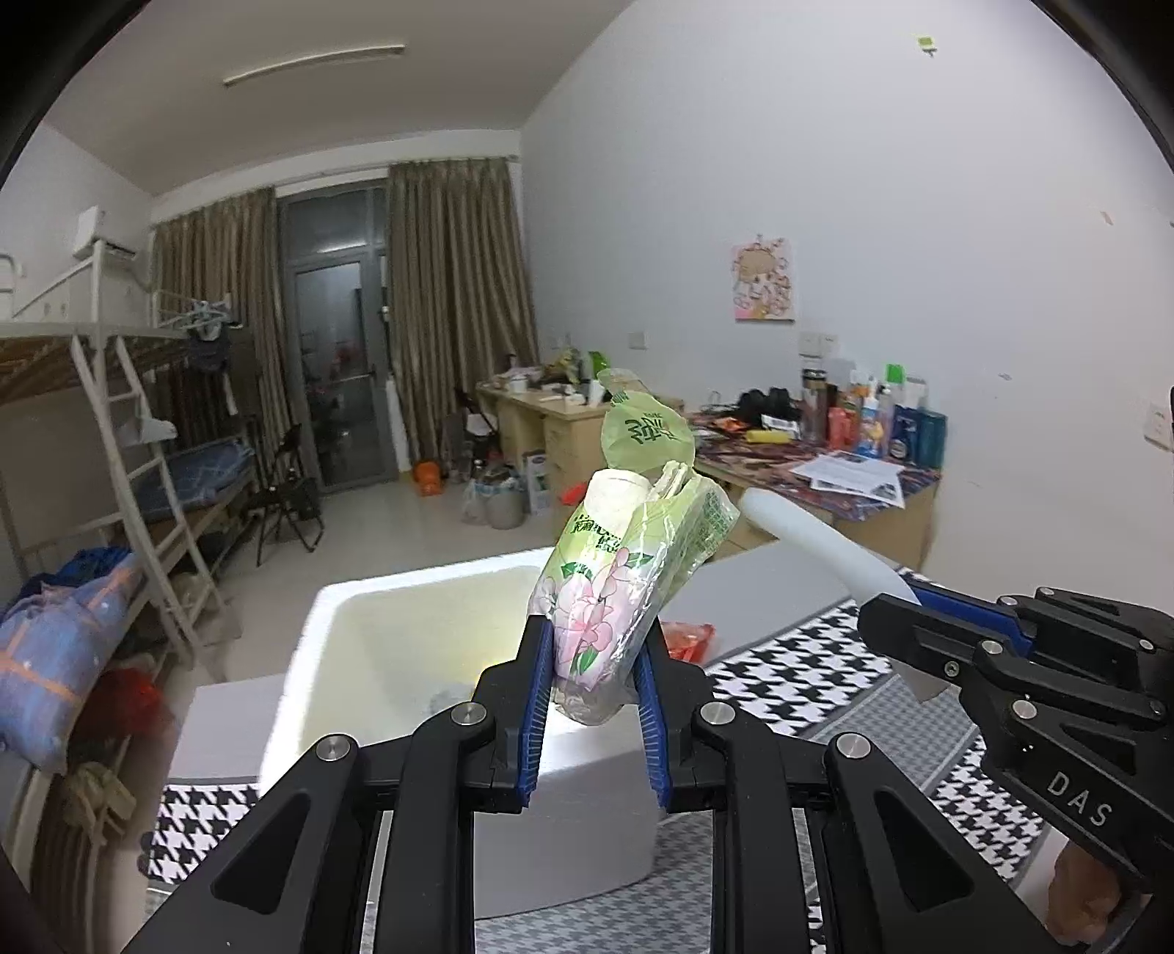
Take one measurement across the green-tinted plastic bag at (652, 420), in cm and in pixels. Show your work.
Actual span ≈ 2.5 cm
Endpoints: (603, 422), (684, 419)
Span in the image = √((684 - 603)² + (422 - 419)²) = 81 px
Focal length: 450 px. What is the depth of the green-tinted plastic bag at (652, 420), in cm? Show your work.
Distance from the camera = focal length · actual span / span in the image = 450 · 2.5 / 81 = 13.9 cm
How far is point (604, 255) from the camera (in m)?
2.256
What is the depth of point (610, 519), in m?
0.117
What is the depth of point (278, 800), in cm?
4.8
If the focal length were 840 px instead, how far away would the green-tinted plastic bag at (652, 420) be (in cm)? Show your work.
Distance from the camera = focal length · actual span / span in the image = 840 · 2.5 / 81 = 25.9 cm
